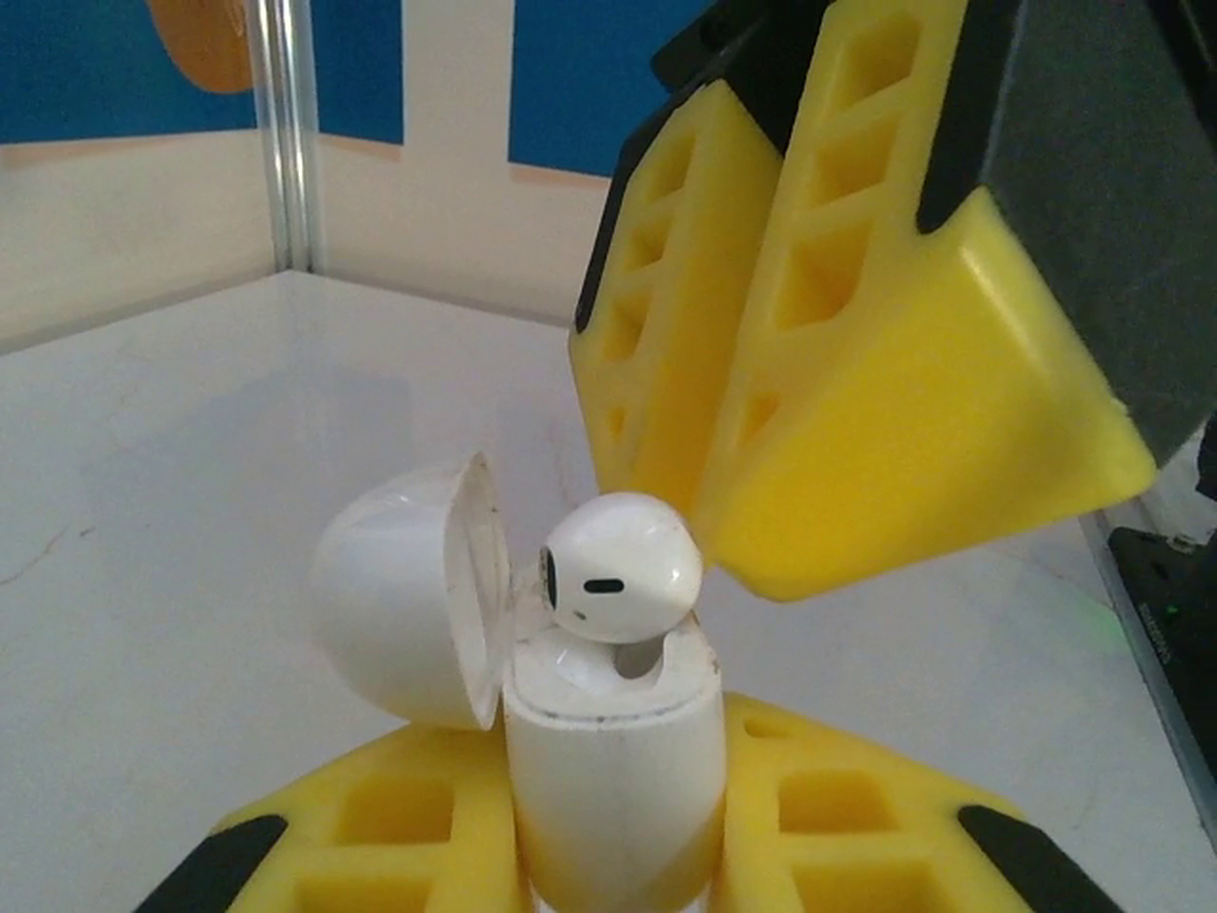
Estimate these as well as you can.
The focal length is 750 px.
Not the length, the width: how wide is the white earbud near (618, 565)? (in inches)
0.5 inches
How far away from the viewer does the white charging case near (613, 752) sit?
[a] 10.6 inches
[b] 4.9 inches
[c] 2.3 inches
[c] 2.3 inches
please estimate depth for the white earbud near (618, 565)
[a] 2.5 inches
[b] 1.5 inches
[a] 2.5 inches
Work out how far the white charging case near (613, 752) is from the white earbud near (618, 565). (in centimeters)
1.5 centimeters
